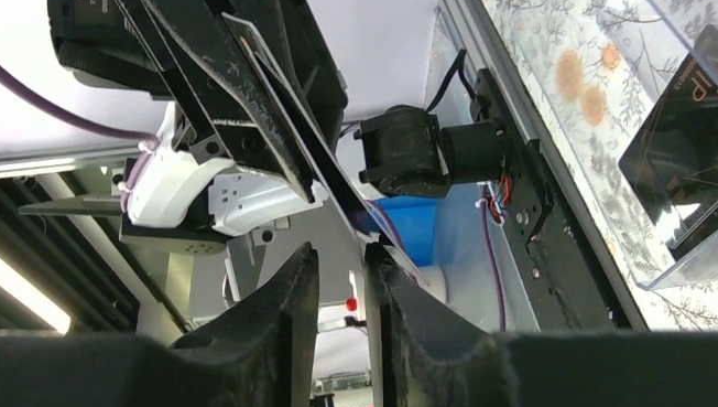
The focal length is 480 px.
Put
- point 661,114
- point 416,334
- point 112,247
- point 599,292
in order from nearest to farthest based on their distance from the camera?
point 416,334 < point 661,114 < point 599,292 < point 112,247

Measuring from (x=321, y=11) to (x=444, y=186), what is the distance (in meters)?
0.354

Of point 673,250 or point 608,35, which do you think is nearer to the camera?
point 673,250

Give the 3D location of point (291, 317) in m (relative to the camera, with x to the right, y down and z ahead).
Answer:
(-0.012, 0.021, 0.087)

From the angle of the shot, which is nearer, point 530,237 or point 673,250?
point 673,250

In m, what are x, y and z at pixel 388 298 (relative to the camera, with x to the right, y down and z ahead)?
(0.006, 0.019, 0.096)

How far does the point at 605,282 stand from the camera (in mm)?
363

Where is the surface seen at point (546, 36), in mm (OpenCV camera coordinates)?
(158, -141, 402)

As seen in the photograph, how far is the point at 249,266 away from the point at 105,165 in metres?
0.341

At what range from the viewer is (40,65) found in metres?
0.695

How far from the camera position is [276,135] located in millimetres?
154

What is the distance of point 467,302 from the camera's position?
0.731 m

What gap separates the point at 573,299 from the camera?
1.342ft

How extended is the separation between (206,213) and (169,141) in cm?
16.5

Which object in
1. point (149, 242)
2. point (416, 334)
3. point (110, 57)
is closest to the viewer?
point (416, 334)

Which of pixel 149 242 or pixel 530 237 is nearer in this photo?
pixel 530 237

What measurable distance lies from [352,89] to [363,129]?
1.131 ft

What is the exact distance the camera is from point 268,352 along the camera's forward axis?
0.216ft

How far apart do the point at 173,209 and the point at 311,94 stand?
1.023ft

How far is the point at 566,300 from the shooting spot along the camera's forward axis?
0.420 metres

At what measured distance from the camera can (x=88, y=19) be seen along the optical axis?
24.3 centimetres

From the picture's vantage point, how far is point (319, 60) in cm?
21.4

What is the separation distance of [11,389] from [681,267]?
23.2cm
